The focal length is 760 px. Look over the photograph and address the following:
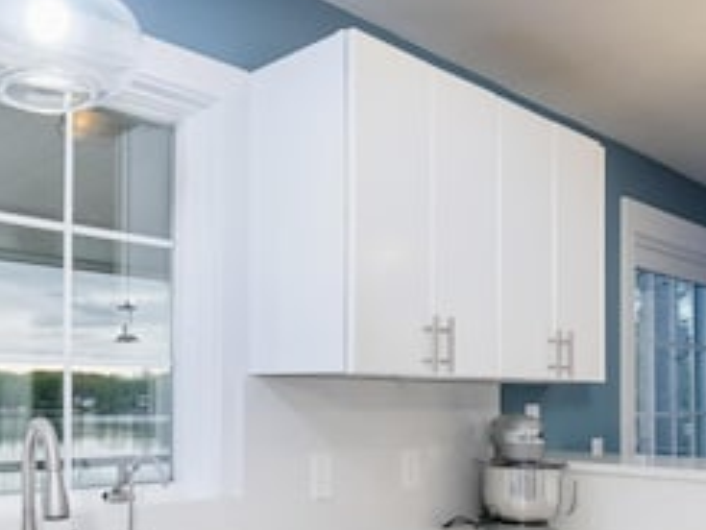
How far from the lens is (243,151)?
2024 millimetres

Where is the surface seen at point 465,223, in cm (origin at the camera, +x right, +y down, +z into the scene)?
(26, -9, 213)

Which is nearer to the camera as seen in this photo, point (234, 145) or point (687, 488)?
point (234, 145)

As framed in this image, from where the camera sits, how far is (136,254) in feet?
6.14

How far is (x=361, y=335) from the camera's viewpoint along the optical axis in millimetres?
1791

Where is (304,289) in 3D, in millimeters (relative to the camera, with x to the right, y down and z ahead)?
(-133, 65, 1862)

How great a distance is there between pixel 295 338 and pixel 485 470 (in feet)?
3.32

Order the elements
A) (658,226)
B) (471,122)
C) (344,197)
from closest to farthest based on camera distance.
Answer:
(344,197), (471,122), (658,226)

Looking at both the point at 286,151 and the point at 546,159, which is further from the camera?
the point at 546,159

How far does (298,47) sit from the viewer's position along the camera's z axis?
2.30 m

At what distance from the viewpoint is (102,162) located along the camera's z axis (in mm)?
1810

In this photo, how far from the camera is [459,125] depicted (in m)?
2.15

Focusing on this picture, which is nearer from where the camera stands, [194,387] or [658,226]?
[194,387]

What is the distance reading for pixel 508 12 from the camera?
8.57 feet

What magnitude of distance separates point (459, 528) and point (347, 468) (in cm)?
51

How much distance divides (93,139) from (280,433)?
35.2 inches

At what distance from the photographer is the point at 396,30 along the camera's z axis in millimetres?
2659

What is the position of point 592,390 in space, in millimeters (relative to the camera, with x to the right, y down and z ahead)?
(936, 552, 3471)

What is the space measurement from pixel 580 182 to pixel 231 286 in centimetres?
120

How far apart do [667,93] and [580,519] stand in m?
1.69

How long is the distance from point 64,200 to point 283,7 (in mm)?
917

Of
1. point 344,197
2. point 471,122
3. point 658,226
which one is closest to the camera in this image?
point 344,197

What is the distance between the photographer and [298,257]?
74.2 inches
